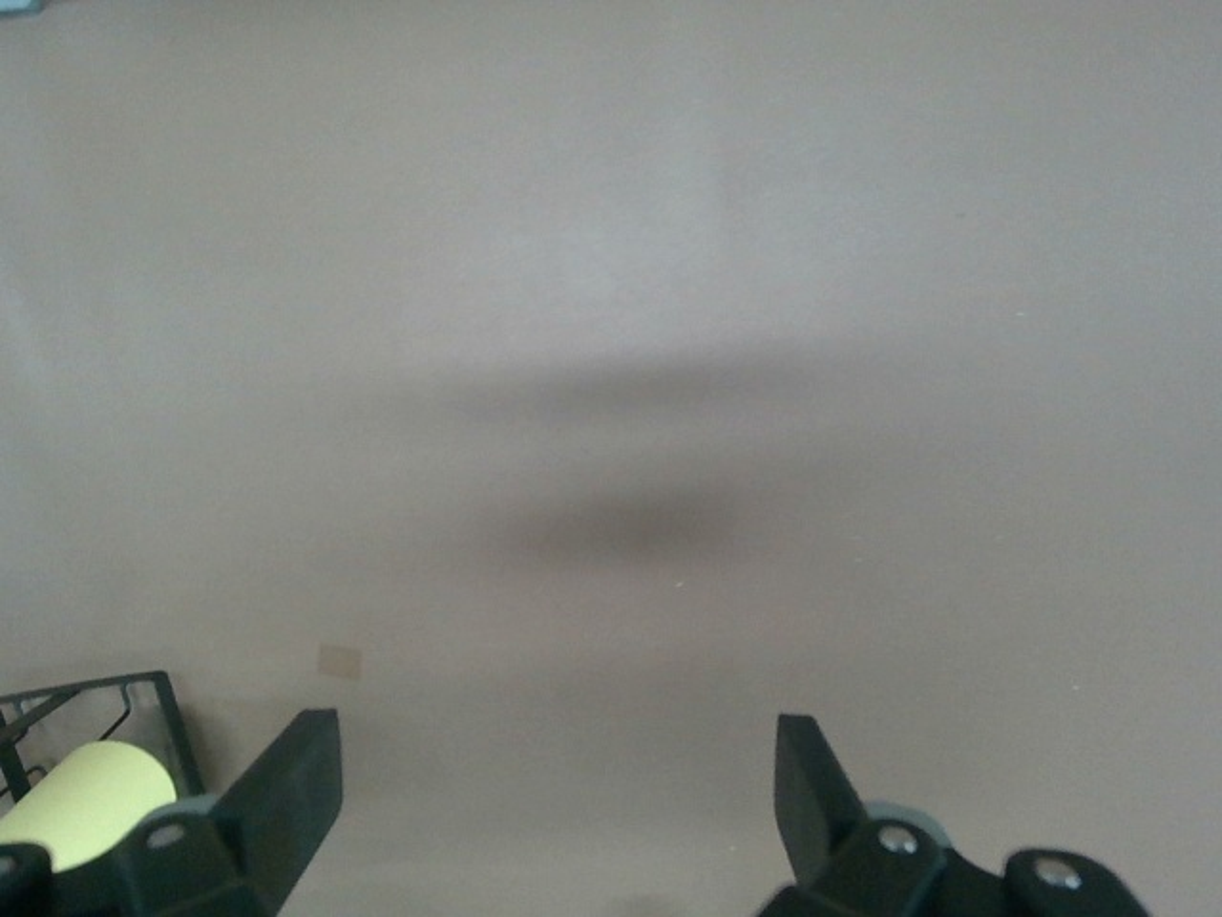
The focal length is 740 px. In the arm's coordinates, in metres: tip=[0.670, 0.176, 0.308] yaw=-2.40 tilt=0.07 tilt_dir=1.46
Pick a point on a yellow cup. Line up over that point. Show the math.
Yellow cup: pixel (84, 788)
Going straight down, the gripper lands at: (620, 476)
Error right in the image ≈ -0.300 m
Error up in the image ≈ -0.159 m
Image right, in the arm's axes = (cos(yaw), sin(yaw)) = (cos(-2.40), sin(-2.40)) = (-0.737, -0.675)
Image up, in the arm's axes = (-sin(yaw), cos(yaw)) = (0.675, -0.737)
Move = error right * image right + error up * image up = -0.300 * (-0.737, -0.675) + (-0.159) * (0.675, -0.737) = (0.114, 0.320) m
New position = tip + move = (0.670, 0.176) + (0.114, 0.320) = (0.784, 0.496) m
Length of the move = sqrt(0.114^2 + 0.320^2) = 0.340 m
Lined up already (within 0.02 m)? 0.340 >= 0.02, so no
